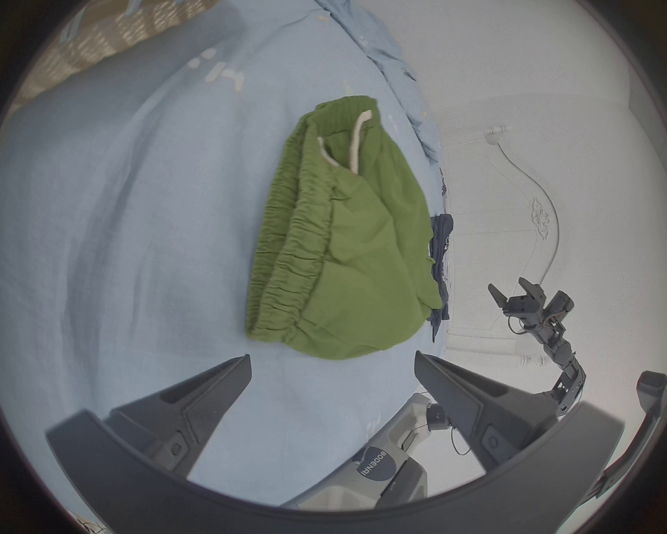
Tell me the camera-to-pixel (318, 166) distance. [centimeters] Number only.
11.3

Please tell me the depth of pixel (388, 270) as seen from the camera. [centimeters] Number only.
15.2

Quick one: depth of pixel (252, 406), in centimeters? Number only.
10.2

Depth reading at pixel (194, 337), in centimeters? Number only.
8.2

